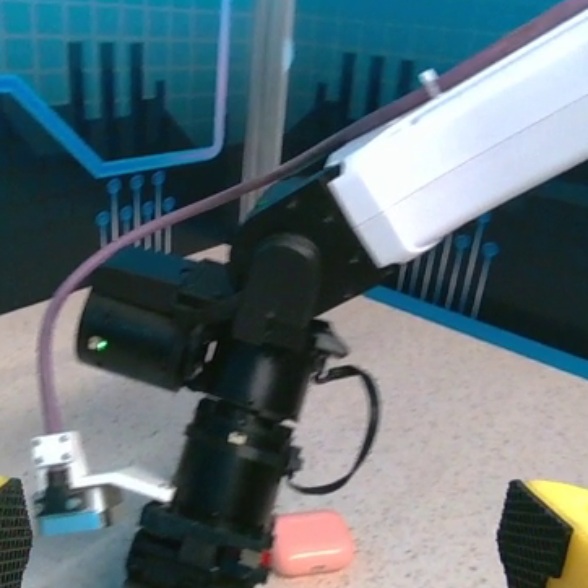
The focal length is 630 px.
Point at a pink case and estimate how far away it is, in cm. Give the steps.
Pixel: (309, 544)
Edges: (309, 512), (315, 573)
Span in the image = √((315 - 309)² + (573 - 512)²) = 61 px
True span ≈ 4.0 cm
Depth = focal length · true span / span in the image = 630 · 4.0 / 61 = 41.3 cm
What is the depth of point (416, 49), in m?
0.784
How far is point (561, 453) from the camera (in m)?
0.556
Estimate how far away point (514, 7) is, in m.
0.699
